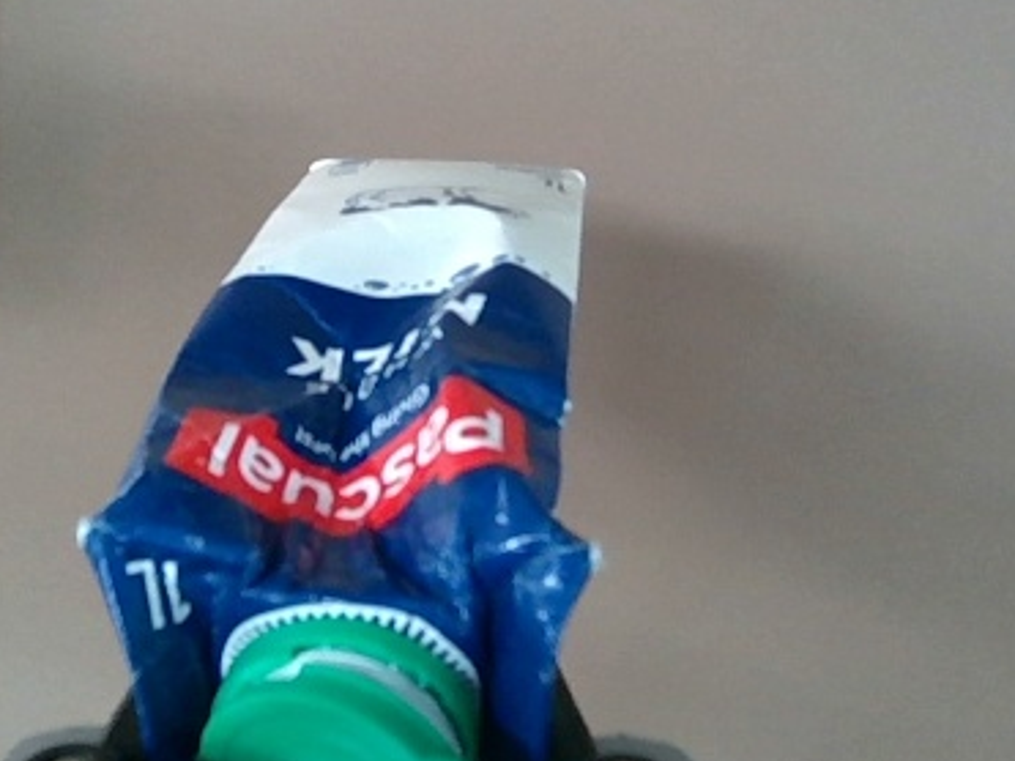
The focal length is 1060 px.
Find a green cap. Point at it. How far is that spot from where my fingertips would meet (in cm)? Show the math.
Where the fingertips would meet: at (366, 688), depth ≈ 16.4 cm
Green cap: at (340, 734), depth ≈ 10.0 cm
Ahead = object depth − fingertip depth = 10.0 − 16.4 = -6.4 cm
Right of the fingertips ≈ 0.2 cm
Down from the fingertips ≈ -1.9 cm
Distance = √(ahead² + right² + down²) = √((-6.4)² + 0.2² + (-1.9)²) = 6.7 cm
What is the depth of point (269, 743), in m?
0.103
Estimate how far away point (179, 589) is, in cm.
10.8
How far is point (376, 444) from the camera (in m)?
0.123
